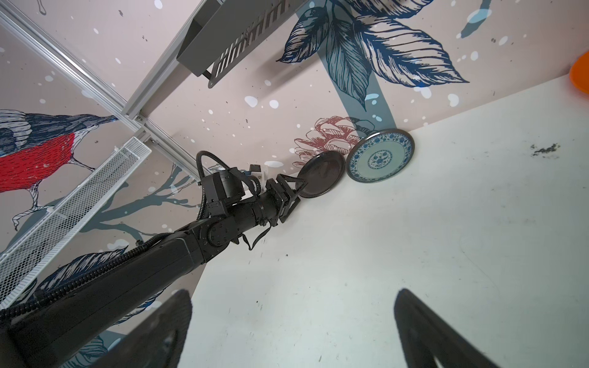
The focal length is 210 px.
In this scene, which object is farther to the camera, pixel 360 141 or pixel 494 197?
pixel 360 141

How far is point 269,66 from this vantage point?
46.7cm

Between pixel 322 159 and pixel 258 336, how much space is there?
410 millimetres

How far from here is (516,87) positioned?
0.39m

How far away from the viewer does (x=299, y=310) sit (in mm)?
375

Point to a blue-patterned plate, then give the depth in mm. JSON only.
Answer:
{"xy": [379, 159], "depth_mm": 471}

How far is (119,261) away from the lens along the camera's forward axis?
0.26 meters

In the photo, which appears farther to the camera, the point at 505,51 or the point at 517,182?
the point at 505,51

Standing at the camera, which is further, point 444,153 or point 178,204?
point 178,204

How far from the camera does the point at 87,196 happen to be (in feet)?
1.59

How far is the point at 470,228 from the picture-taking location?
11.63 inches

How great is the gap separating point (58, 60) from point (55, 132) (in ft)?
0.58

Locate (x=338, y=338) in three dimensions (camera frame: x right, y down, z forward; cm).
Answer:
(6.8, 22.2, 31.1)

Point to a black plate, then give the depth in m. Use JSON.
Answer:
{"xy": [321, 173], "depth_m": 0.559}

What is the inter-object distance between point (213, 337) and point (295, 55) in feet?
1.96

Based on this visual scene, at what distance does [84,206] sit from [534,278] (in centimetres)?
79.3

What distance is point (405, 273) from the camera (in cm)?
31.1

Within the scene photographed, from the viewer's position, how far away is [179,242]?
29.9cm

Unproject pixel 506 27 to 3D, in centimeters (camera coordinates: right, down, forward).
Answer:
(34.9, -23.6, 33.7)
